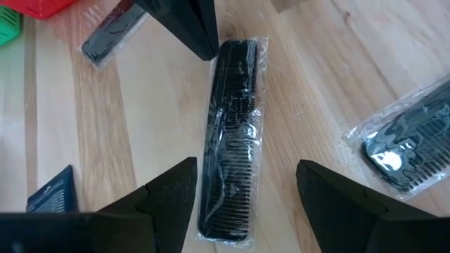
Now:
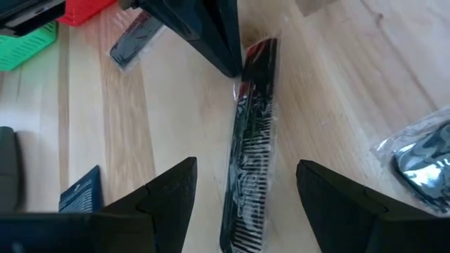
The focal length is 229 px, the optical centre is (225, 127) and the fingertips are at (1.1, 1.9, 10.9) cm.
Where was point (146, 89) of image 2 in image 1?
[122, 85]
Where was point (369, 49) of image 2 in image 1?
[338, 44]
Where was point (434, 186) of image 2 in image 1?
[397, 168]
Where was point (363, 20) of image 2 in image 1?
[333, 17]
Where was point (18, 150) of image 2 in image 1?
out of view
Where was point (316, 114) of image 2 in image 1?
[292, 105]
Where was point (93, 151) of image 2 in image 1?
[65, 151]
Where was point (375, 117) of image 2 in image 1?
[345, 106]
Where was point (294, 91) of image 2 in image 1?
[270, 83]
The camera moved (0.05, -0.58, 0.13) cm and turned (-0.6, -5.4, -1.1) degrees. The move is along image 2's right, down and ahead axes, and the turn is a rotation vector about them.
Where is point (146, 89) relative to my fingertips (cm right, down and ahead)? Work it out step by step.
In image 1: (122, 85)
Lens distortion: small
Without the rotation = (122, 85) rotated by (0.6, 5.4, 1.1) degrees = (148, 82)
Disparity in y = 82 - 89 = -7 px, too small to triangulate
Estimated depth ≈ 18.7 cm
Right of the camera = (x - centre x) × depth / focal length = (146 - 225) × 18.7 / 229 = -6.5 cm
Down from the camera = (y - centre y) × depth / focal length = (89 - 127) × 18.7 / 229 = -3.1 cm
Offset = (right, down, depth) - fingertips = (-6.5, -3.1, 18.7) - (1.1, 1.9, 10.9) = (-7.6, -5.0, 7.8) cm
Between the fingers? no
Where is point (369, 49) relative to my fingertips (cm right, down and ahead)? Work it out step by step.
In image 1: (338, 44)
Lens distortion: small
Without the rotation = (338, 44) rotated by (0.6, 5.4, 1.1) degrees = (368, 39)
Disparity in y = 39 - 49 = -10 px
Pixels from centre = 39 - 127 = -88 px
Depth = (focal length × move down - pixels from centre × move ahead) / disparity = (229 × (-0.58) - (-88) × 0.13) / (-10) = (-132.82 - (-11.44)) / (-10) = -121.38 / (-10) = 12.1 cm
Right of the camera = (x - centre x) × depth / focal length = (369 - 225) × 12.1 / 229 = 7.6 cm
Down from the camera = (y - centre y) × depth / focal length = (49 - 127) × 12.1 / 229 = -4.1 cm
Offset = (right, down, depth) - fingertips = (7.6, -4.1, 12.1) - (1.1, 1.9, 10.9) = (6.5, -6.0, 1.2) cm
Between the fingers? no
